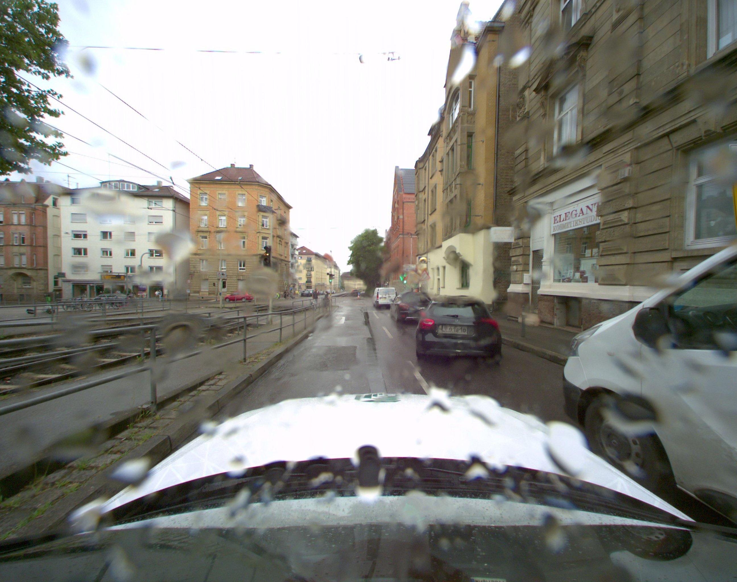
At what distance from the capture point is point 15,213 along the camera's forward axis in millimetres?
44079

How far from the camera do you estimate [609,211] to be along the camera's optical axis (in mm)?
7162

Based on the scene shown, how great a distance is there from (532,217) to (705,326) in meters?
10.8

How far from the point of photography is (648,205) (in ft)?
20.6

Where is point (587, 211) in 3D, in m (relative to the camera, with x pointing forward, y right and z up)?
(8.16, 6.33, 2.27)

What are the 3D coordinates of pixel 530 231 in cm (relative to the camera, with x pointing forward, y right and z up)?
(1099, 623, 229)

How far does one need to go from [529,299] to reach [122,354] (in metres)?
13.7

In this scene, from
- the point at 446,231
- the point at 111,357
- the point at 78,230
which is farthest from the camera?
the point at 78,230

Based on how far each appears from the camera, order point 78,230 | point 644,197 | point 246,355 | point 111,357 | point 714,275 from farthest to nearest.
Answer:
point 78,230 > point 111,357 > point 644,197 > point 246,355 > point 714,275

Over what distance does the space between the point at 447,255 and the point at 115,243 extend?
54.8 meters

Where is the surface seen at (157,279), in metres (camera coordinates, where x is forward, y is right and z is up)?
(45.90, -36.07, 1.68)

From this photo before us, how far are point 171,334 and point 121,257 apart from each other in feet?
163

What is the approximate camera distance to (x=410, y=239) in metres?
53.1

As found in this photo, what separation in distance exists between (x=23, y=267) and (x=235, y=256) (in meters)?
33.5

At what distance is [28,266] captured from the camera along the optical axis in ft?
145

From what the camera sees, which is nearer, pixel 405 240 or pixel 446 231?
pixel 446 231

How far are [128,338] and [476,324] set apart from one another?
11.5 metres

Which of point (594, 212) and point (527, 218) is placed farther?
point (527, 218)

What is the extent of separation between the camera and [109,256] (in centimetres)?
4562

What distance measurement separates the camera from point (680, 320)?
174cm

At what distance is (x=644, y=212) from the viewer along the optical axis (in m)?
6.36

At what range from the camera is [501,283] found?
1502cm

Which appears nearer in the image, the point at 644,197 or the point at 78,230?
the point at 644,197
